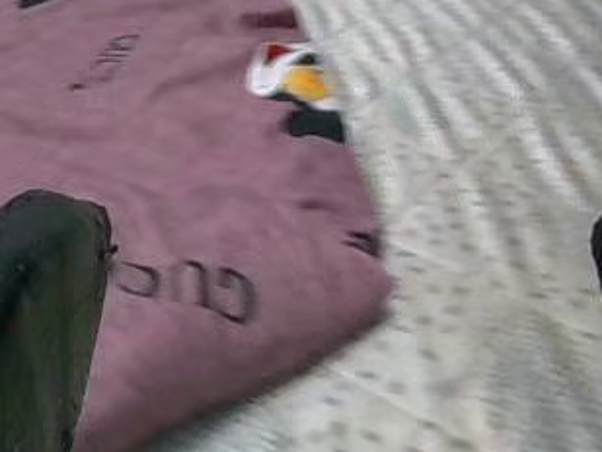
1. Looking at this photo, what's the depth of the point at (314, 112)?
Around 54.5 cm
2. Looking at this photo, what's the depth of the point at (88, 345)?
Around 9.7 cm
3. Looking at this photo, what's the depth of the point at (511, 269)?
Around 44.4 cm
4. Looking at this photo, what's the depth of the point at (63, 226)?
Around 8.5 cm
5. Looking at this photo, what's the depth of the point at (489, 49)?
Around 66.8 cm
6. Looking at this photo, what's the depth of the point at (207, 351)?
Around 33.8 cm
